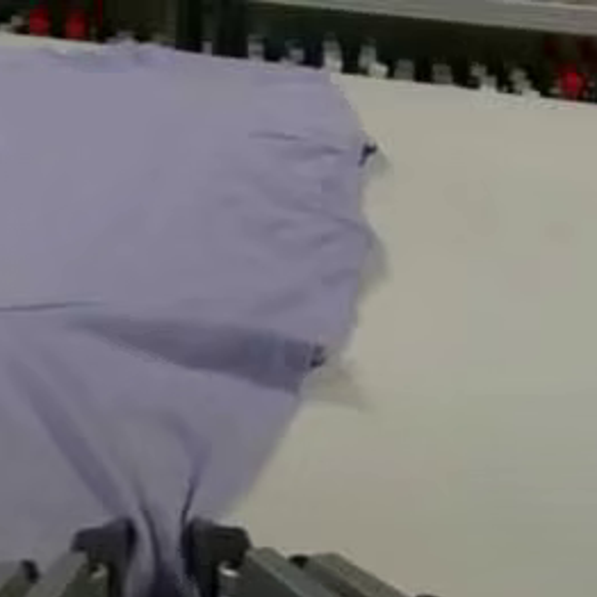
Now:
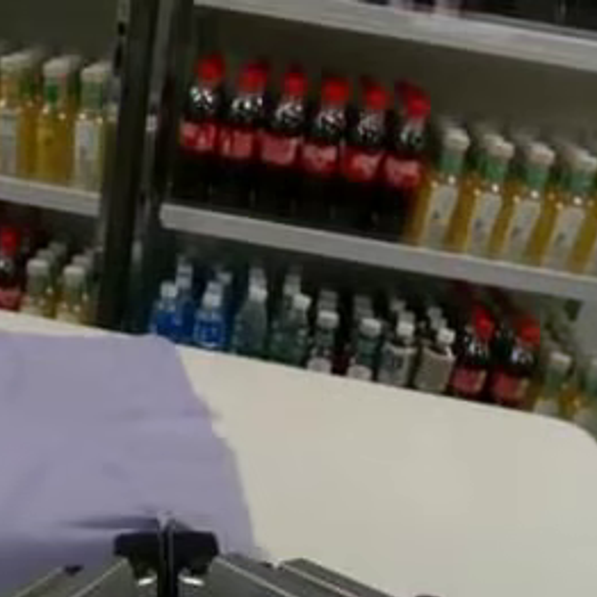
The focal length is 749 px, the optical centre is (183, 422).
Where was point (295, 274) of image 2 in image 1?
[370, 46]
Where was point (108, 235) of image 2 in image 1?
[177, 16]
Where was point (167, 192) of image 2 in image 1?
out of view
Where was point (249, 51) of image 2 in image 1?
out of view
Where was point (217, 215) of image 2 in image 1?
out of view
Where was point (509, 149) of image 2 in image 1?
out of view
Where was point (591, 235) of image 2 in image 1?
out of view
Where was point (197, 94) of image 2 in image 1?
out of view
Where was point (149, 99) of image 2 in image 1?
out of view
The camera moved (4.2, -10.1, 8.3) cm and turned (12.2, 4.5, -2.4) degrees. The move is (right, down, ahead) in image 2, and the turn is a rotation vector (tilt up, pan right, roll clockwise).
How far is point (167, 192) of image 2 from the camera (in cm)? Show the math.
Match in image 1: out of view, so can't triangulate
Depth ≈ 132.6 cm
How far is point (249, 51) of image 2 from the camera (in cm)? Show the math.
Match in image 1: out of view, so can't triangulate
Depth ≈ 146.2 cm
